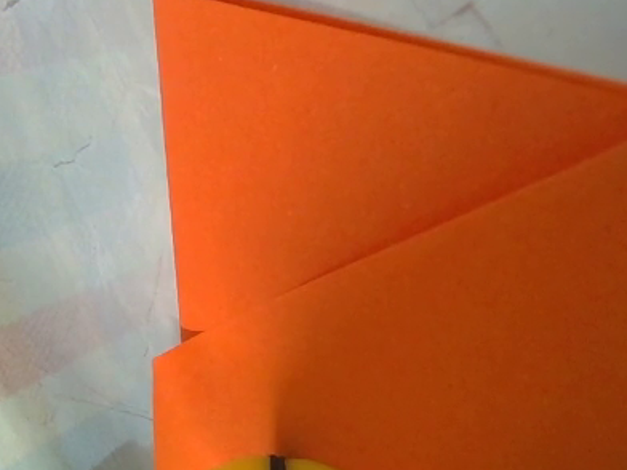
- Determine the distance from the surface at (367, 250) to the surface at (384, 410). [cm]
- 2.0 centimetres
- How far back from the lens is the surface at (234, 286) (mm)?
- 86 millimetres
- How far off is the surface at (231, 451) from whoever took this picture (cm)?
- 10.0 centimetres
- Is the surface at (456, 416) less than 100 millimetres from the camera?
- yes
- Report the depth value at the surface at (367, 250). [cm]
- 6.7 centimetres
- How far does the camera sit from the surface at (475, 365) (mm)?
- 62 millimetres
